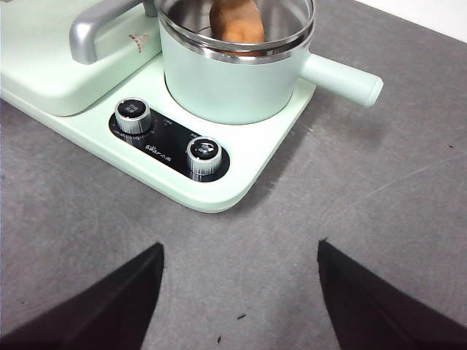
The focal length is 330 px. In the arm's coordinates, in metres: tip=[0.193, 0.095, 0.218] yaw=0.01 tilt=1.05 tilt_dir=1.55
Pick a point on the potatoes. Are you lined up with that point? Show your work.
Potatoes: pixel (238, 22)
Going straight down, the gripper lands: below the picture
Gap right in the picture ≈ -0.001 m
Gap up in the picture ≈ 0.263 m
Picture right, in the arm's axes = (cos(yaw), sin(yaw)) = (cos(0.01), sin(0.01)) = (1.000, 0.010)
Picture up, in the arm's axes = (-sin(yaw), cos(yaw)) = (-0.010, 1.000)
Move = gap right × picture right + gap up × picture up = -0.001 × (1.000, 0.010) + 0.263 × (-0.010, 1.000) = (-0.004, 0.263) m
New position = tip + move = (0.193, 0.095) + (-0.004, 0.263) = (0.189, 0.358) m
Length of the move = √((-0.004)² + 0.263²) = 0.263 m
Lined up (within 0.02 m)? 0.263 ≥ 0.02, so no
